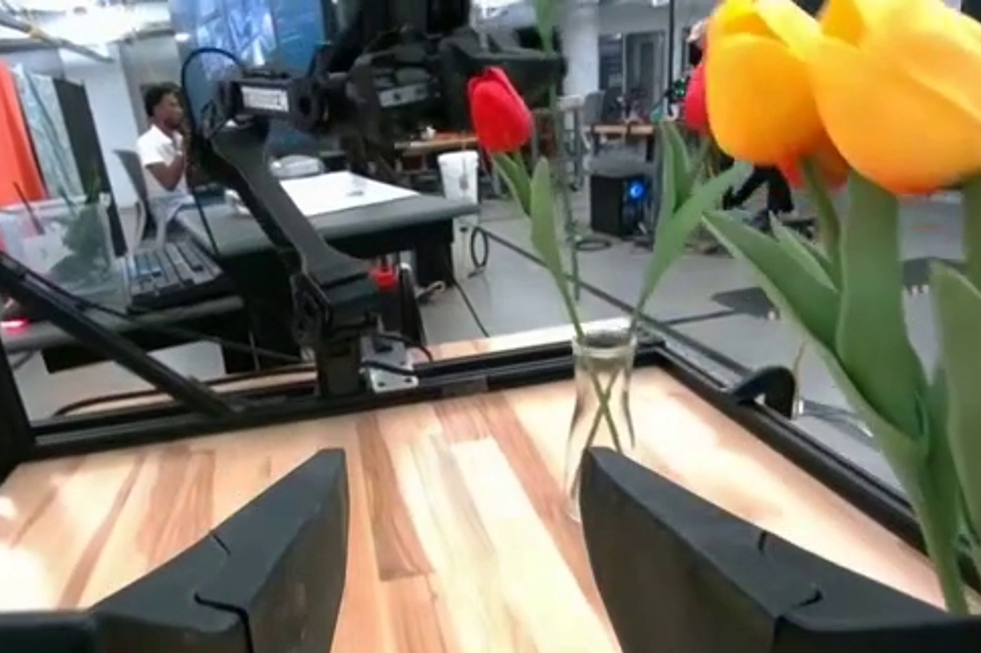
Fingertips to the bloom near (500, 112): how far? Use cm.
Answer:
33.8cm, roughly.
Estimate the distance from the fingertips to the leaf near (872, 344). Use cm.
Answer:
My estimate: 13.6cm.
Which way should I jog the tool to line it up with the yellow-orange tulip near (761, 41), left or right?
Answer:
Right, no doubt.
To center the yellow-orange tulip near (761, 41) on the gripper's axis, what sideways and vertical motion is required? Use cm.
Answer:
Shift 7.0cm to the right and 7.3cm up.
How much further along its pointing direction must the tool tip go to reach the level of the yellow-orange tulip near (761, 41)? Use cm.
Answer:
Looks like 6.8cm.
